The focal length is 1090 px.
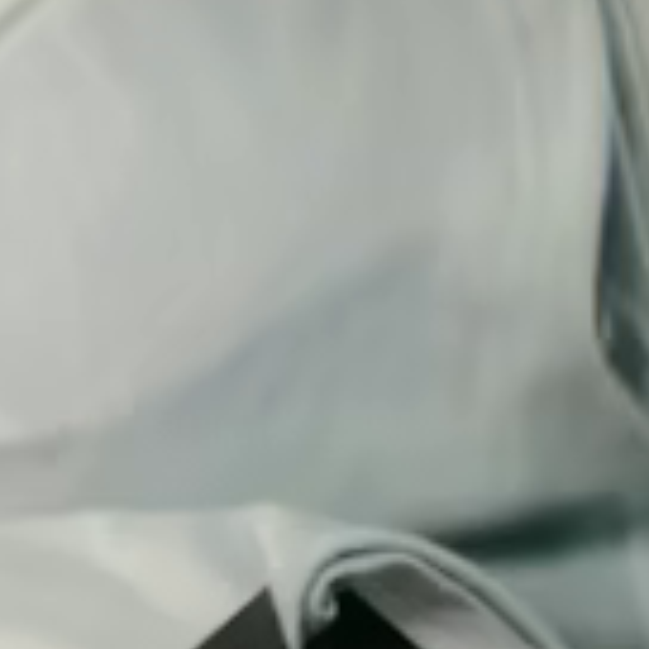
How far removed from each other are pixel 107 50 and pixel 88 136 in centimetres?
2.4

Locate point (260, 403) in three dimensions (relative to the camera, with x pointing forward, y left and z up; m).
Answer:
(0.271, 0.016, -0.020)

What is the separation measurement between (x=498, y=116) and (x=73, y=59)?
128 millimetres

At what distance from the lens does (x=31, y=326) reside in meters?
0.326

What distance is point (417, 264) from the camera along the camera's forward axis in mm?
230

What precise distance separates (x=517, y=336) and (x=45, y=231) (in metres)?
0.154

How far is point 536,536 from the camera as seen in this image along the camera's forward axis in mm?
226

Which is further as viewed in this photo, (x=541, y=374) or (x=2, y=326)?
(x=2, y=326)

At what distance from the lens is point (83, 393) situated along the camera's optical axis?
0.316m

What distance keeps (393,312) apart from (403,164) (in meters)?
0.032

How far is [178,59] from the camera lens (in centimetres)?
26.2

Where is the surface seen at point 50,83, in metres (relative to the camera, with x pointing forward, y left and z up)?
(0.297, 0.074, 0.065)

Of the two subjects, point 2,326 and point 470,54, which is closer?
point 470,54

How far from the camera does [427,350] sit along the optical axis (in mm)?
234

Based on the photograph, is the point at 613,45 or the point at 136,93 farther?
the point at 136,93

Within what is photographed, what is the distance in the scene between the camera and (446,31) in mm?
214

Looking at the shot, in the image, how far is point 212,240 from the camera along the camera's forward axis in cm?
26.9

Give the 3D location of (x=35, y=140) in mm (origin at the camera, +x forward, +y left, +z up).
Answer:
(306, 80, 51)

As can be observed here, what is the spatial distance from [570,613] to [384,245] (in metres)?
0.086

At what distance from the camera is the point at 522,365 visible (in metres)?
0.219

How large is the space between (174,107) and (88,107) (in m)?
0.033
